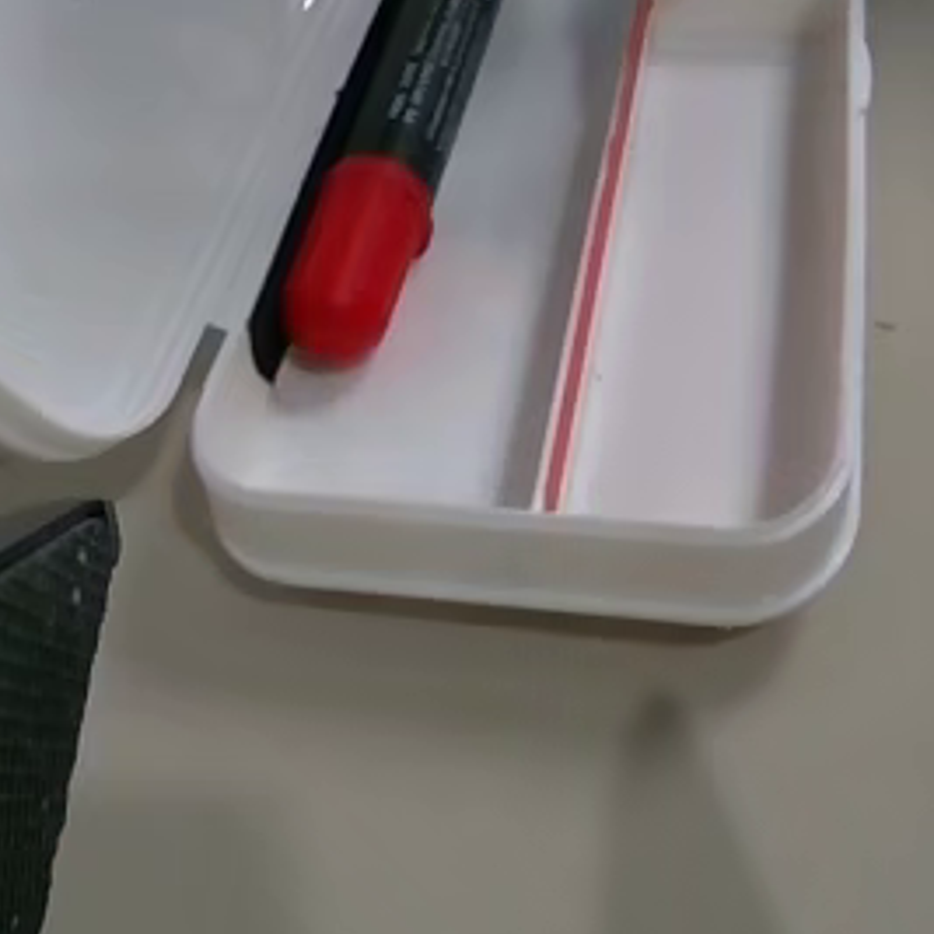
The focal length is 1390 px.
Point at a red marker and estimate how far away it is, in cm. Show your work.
Position in the image: (369, 229)
Endpoints: (361, 108), (453, 142)
Size in pixels = sqrt((453 - 361)**2 + (142 - 108)**2) = 98 px
Actual size ~ 1.6 cm
Depth = focal length * actual size / size in pixels = 1390 * 1.6 / 98 = 22.7 cm
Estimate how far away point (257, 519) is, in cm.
17.6
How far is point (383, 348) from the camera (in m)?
0.22
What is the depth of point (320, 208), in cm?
21.7
